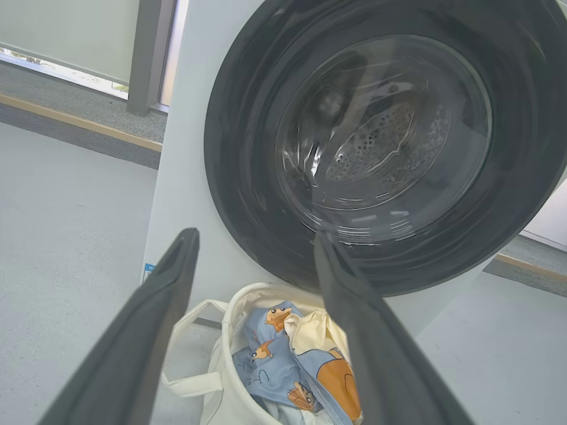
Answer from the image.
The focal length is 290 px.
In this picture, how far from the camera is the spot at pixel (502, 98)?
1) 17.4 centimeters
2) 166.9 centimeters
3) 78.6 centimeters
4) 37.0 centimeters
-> 4)
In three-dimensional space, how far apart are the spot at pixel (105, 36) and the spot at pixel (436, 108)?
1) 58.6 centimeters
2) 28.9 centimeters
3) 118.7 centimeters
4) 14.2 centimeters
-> 3)
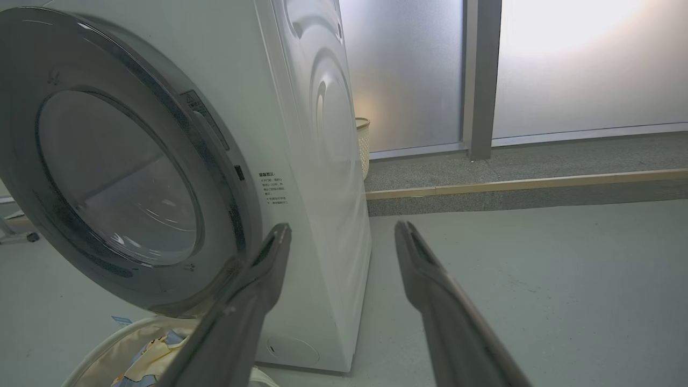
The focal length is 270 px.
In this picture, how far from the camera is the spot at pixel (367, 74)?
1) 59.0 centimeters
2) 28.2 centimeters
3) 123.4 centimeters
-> 3)
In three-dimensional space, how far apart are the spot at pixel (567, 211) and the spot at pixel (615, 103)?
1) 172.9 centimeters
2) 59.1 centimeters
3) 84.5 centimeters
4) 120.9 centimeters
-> 2)
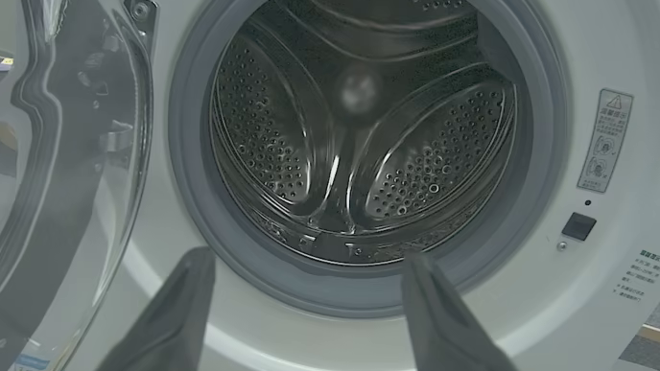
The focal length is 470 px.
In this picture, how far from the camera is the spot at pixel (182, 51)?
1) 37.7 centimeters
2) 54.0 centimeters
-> 1)
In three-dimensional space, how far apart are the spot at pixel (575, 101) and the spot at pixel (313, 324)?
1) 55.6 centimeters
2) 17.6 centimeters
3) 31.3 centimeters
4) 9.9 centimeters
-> 3)
